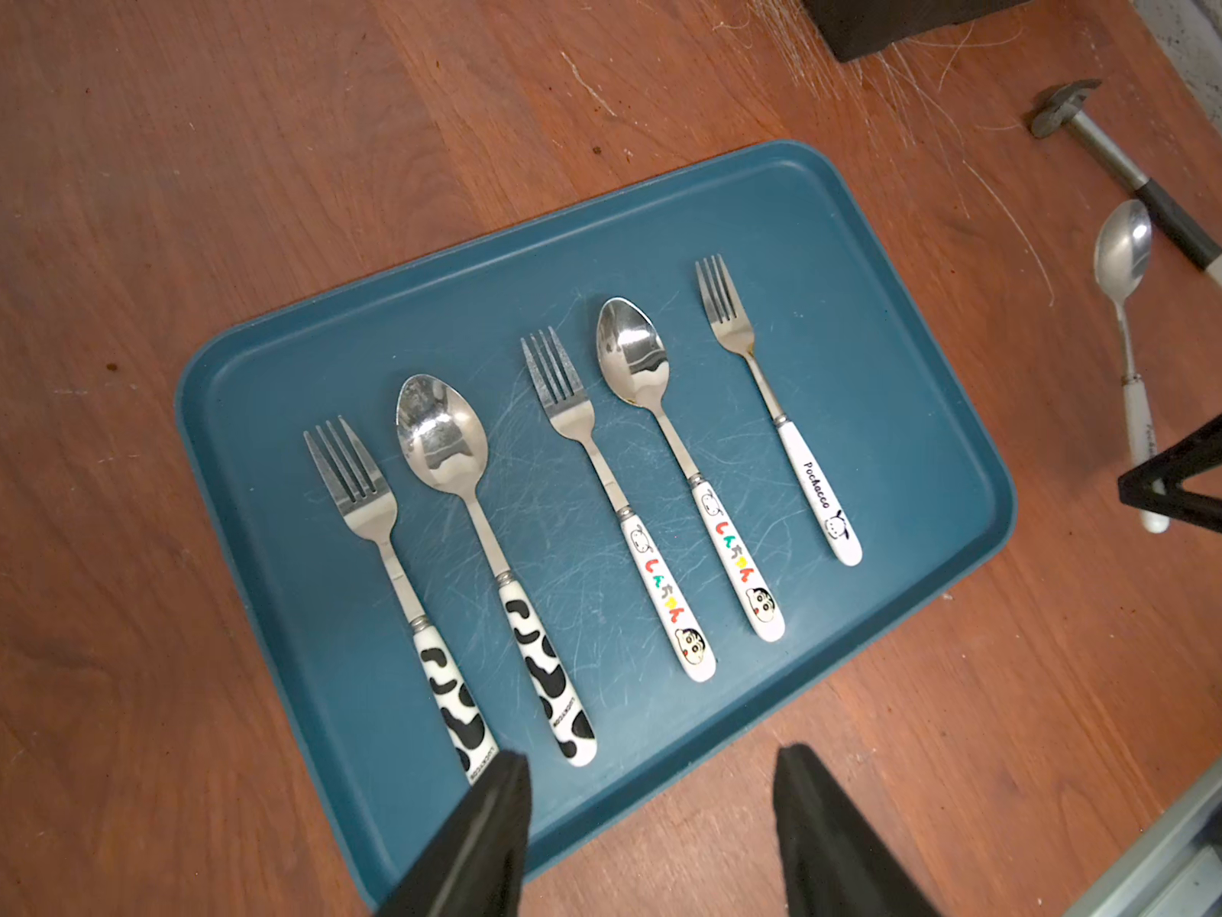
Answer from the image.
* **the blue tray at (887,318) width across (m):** 0.38
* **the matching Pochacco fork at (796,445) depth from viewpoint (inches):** 11
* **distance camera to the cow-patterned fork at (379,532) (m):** 0.24
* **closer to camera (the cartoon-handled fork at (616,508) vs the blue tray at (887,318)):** cartoon-handled fork
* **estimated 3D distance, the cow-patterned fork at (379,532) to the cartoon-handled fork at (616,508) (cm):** 11
